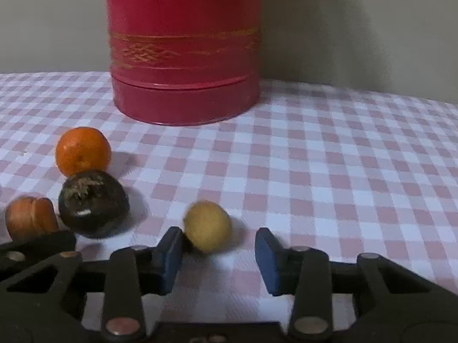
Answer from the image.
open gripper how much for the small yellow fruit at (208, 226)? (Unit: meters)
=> 0.022 m
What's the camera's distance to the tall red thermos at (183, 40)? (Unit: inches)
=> 9.4 in
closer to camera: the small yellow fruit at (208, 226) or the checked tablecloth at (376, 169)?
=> The small yellow fruit
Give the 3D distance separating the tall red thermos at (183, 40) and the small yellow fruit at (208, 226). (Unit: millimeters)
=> 160 mm
